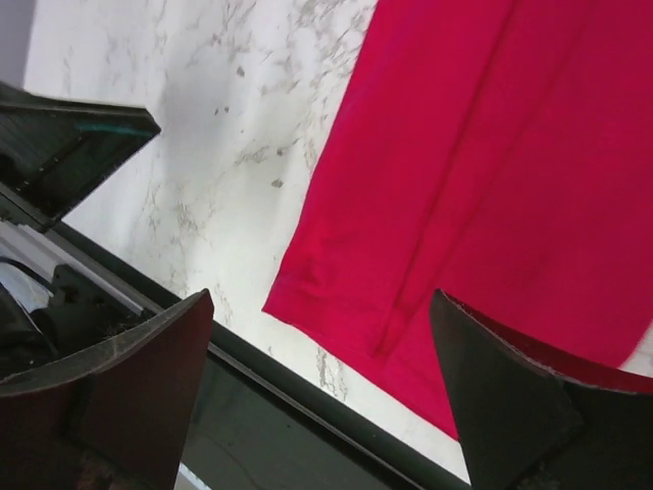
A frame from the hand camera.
Question: Which way should the end effector shift to line up with the crimson cloth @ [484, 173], left or right?
Answer: Right.

Question: Distance the end effector must still advance to come level with the crimson cloth? Spell it out.
Answer: Eleven centimetres.

